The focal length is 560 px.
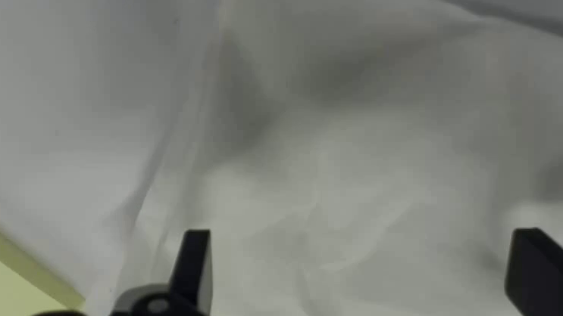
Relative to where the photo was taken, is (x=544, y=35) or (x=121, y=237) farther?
(x=121, y=237)

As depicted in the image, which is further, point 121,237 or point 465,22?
point 121,237

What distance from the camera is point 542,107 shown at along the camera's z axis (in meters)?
0.170

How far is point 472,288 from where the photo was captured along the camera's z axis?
186mm

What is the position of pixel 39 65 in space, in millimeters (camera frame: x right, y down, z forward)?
(-81, -31, 183)

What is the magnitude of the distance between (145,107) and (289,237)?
0.065m

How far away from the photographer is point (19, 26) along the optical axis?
18.1 centimetres

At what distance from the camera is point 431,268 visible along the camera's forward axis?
0.186 meters

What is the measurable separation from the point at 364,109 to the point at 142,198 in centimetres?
8.2

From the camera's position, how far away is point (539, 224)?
0.589 feet

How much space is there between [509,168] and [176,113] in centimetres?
10.7

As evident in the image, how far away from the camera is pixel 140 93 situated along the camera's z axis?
18.2 cm

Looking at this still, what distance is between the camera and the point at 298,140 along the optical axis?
18.1 centimetres

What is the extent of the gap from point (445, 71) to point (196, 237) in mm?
90

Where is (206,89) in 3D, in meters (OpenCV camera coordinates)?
(-0.024, -0.022, 0.180)

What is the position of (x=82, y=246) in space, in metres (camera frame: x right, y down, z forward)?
(-0.072, 0.032, 0.199)

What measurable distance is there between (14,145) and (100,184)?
0.109 feet

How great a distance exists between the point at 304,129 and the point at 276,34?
0.031m

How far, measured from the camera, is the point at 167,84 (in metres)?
0.181

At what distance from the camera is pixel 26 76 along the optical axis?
185 mm

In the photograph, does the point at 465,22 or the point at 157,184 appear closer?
the point at 465,22
